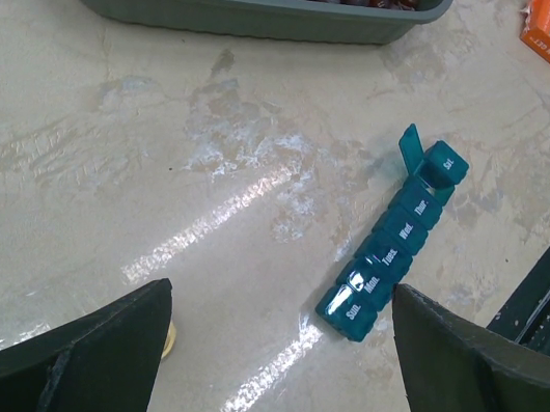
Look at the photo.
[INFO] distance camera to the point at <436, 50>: 43.3 centimeters
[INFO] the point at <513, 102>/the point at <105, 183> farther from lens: The point at <513, 102>
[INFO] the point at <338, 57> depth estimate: 38.9 centimeters
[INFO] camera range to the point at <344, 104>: 37.6 centimeters
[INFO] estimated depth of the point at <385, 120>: 38.5 centimeters
